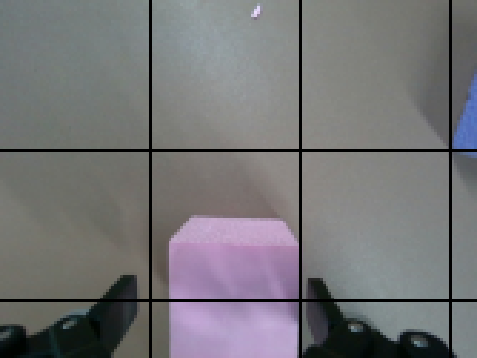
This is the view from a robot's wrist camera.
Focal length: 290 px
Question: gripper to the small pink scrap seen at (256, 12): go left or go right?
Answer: Right.

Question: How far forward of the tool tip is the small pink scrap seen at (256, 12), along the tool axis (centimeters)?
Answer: 2.7 cm.

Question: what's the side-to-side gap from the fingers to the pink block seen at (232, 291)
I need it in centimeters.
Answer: Right by 0.6 cm.

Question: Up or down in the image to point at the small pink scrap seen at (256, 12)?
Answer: Up.

